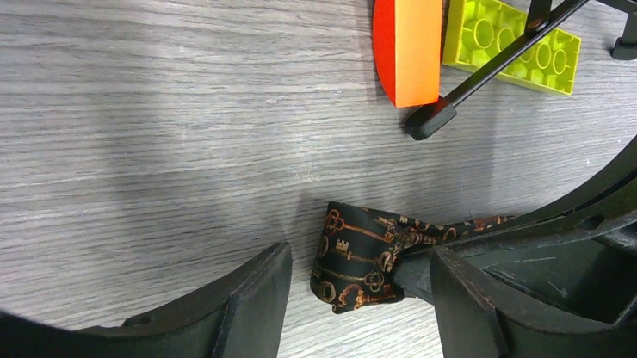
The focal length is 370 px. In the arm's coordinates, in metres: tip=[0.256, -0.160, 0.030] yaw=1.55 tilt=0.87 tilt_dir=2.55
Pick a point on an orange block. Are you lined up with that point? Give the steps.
Orange block: at (406, 19)
Where the gripper would land if lowered straight down: (355, 252)
Gap right in the picture: about 0.021 m
Gap up in the picture: about 0.090 m
Picture right, in the arm's axes = (cos(yaw), sin(yaw)) = (cos(1.55), sin(1.55)) = (0.021, 1.000)
Picture up, in the arm's axes = (-sin(yaw), cos(yaw)) = (-1.000, 0.021)
Move = gap right * picture right + gap up * picture up = 0.021 * (0.021, 1.000) + 0.090 * (-1.000, 0.021) = (-0.090, 0.023) m
New position = tip + move = (0.256, -0.160) + (-0.090, 0.023) = (0.166, -0.137) m
Length of the move = sqrt((-0.090)^2 + 0.023^2) = 0.093 m
Lined up (within 0.02 m)? 0.093 >= 0.02, so no
